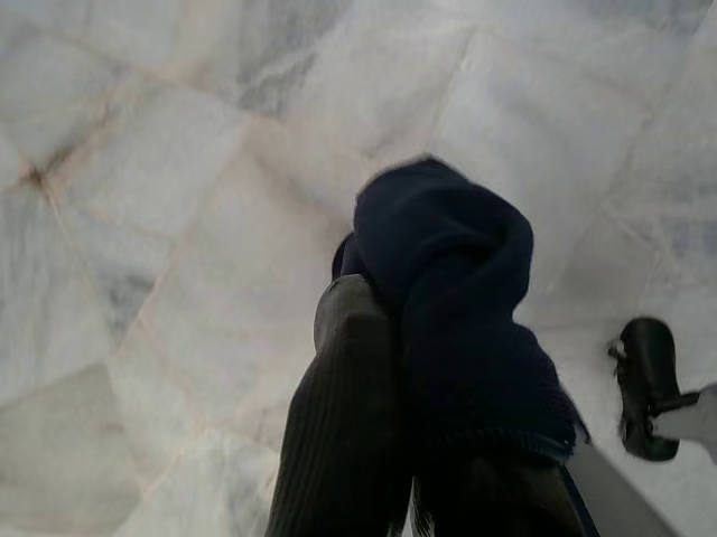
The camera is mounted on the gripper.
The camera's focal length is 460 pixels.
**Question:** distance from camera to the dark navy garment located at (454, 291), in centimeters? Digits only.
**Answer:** 7.7

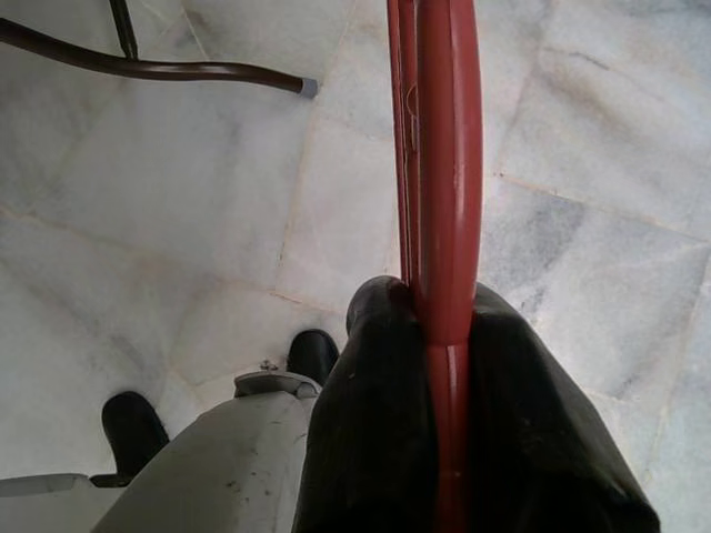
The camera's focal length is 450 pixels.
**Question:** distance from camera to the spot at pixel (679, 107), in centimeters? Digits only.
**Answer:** 65.3

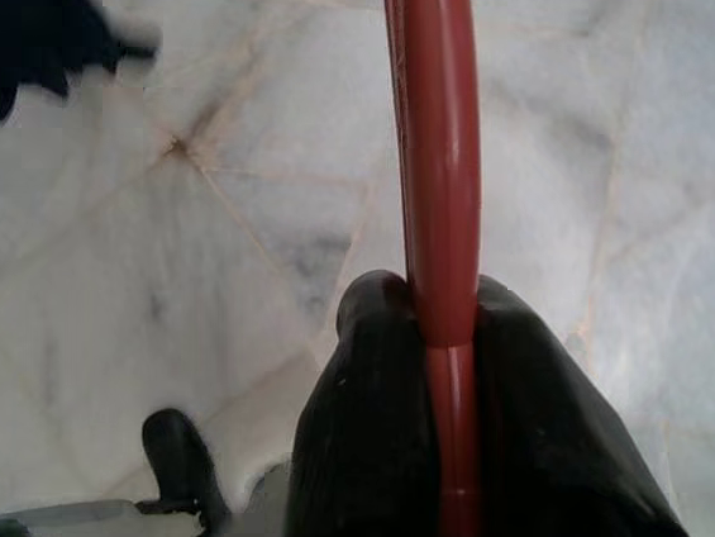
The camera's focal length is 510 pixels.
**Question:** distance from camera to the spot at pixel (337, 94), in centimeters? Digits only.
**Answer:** 65.9

